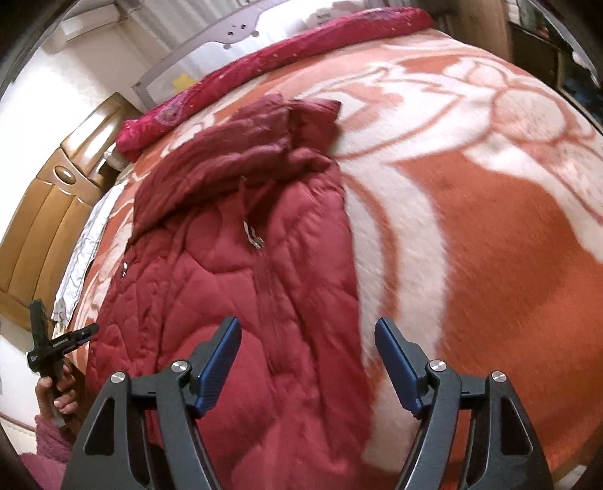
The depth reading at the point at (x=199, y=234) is twenty-eight centimetres.
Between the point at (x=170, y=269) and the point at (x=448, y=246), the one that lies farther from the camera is the point at (x=170, y=269).
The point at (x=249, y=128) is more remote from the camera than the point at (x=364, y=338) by twelve centimetres.
